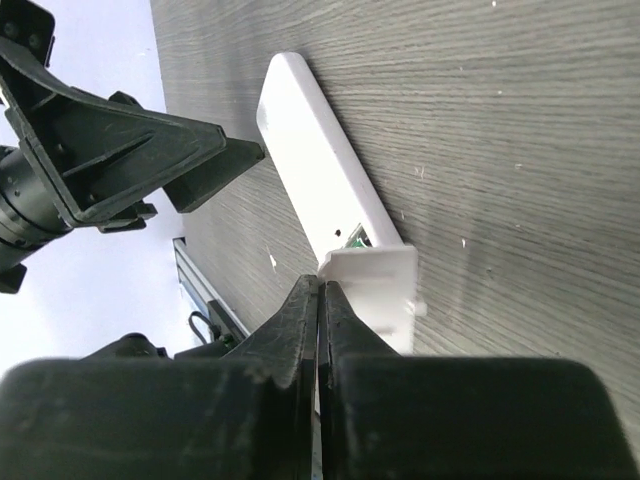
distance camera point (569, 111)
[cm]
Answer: 11.5 cm.
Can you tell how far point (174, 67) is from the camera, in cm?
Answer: 47.8 cm.
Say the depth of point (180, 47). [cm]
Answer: 44.1 cm.
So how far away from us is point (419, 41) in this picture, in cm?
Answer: 15.7 cm.
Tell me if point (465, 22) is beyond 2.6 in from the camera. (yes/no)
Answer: Yes.
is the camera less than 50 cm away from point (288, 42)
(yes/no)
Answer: Yes.
